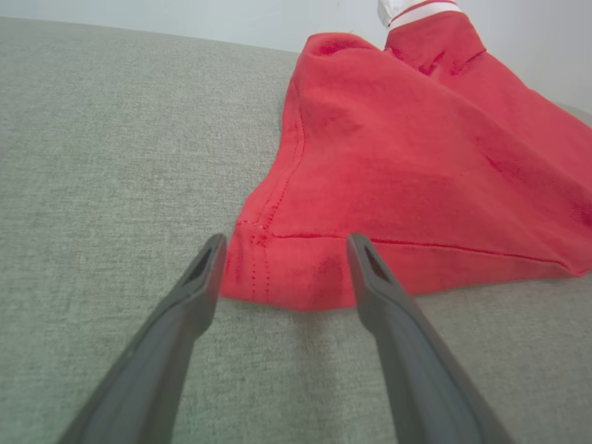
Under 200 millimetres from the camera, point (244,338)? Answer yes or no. Yes
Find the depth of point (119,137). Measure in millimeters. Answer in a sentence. I'd estimate 168 millimetres.
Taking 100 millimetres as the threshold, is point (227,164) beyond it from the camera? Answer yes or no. Yes
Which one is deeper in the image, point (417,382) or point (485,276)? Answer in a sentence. That would be point (485,276).
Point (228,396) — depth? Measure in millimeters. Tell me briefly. 102 millimetres or so.
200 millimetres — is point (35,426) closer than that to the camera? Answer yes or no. Yes
